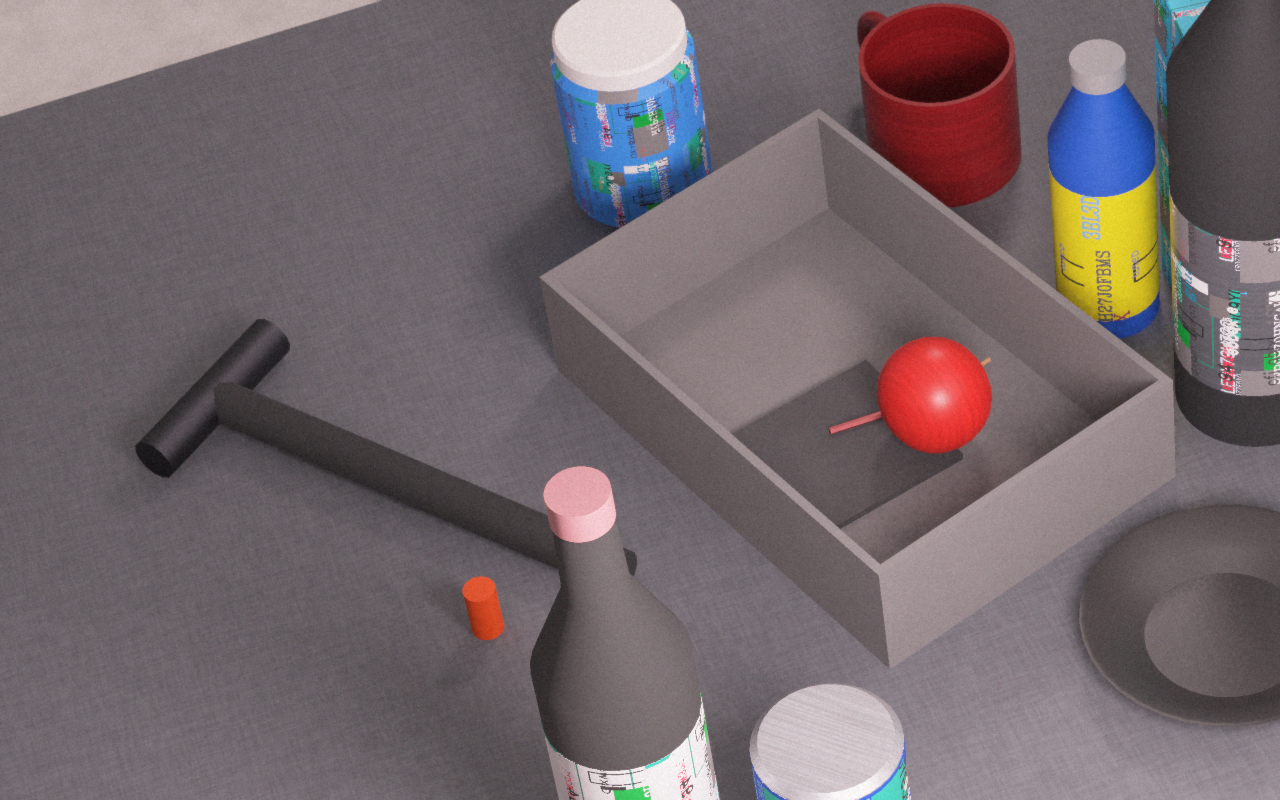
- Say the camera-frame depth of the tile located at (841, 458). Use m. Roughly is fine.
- About 2.0 meters
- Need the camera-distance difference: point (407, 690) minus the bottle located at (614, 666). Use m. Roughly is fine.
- About 0.3 meters
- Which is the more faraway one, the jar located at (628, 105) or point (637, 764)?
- The jar located at (628, 105)
